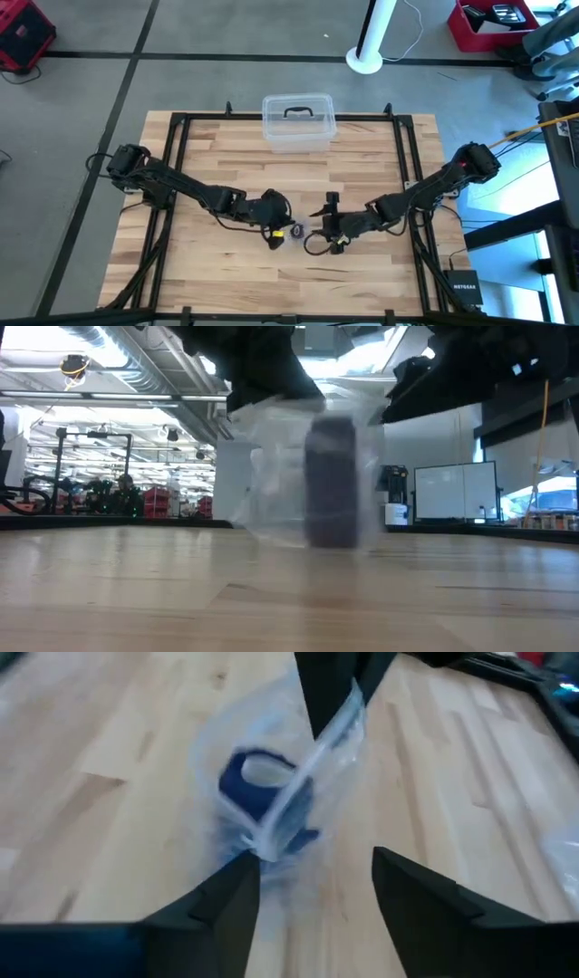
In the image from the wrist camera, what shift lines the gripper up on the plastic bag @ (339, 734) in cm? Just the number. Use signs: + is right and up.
[+1.0, +4.3]
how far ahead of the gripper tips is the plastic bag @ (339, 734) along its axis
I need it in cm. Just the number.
3.2
